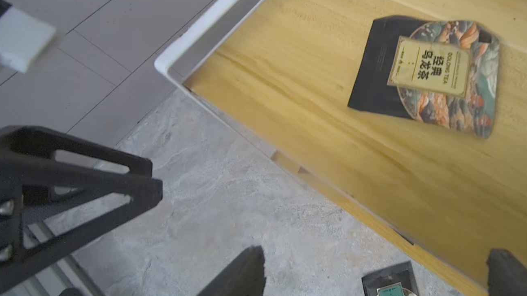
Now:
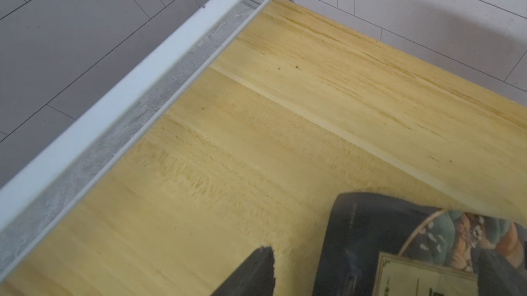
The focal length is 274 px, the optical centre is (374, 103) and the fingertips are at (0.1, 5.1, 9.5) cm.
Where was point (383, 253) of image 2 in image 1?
[401, 36]
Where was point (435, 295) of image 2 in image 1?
[428, 52]
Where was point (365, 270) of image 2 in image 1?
[391, 44]
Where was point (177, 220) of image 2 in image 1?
[292, 30]
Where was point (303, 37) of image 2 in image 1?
out of view
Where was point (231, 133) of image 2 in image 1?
out of view
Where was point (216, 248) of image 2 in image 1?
[313, 40]
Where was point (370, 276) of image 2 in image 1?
[393, 46]
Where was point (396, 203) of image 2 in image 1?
[408, 18]
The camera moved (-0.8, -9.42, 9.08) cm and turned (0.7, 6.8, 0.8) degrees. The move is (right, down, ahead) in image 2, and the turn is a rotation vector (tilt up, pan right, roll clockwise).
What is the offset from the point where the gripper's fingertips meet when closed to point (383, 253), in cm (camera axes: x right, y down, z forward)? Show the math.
In image 1: (401, 36)
Lens distortion: small, but non-square pixels can throw off triangulation
Depth: about 10.4 cm
Right of the camera: about 0.4 cm
Down from the camera: about 5.3 cm
From the fingertips = (right, down, depth) - fingertips = (0.4, 5.3, 10.4) - (0.1, 5.1, 9.5) = (0.3, 0.2, 0.9) cm
If I closed now, would that point be between the fingertips? maybe
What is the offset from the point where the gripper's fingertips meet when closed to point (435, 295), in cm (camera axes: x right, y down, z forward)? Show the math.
In image 1: (428, 52)
Lens distortion: small
Corrected for the turn = (428, 52) rotated by (-0.7, -6.8, -0.8) degrees = (394, 56)
Parallax in y = 56 - 295 = -239 px
Pixels from centre = 56 - 103 = -47 px
Depth = (focal length * move down - pixels from centre * move ahead) / parallax = (274 * (-9.42) - (-47) * 9.08) / (-239) = (-2581.08 - (-426.76)) / (-239) = -2154.32 / (-239) = 9.0 cm
Right of the camera: about 2.0 cm
Down from the camera: about 5.9 cm
From the fingertips = (right, down, depth) - fingertips = (2.0, 5.9, 9.0) - (0.1, 5.1, 9.5) = (1.9, 0.8, -0.5) cm
If I closed now, would that point be between the fingertips? yes
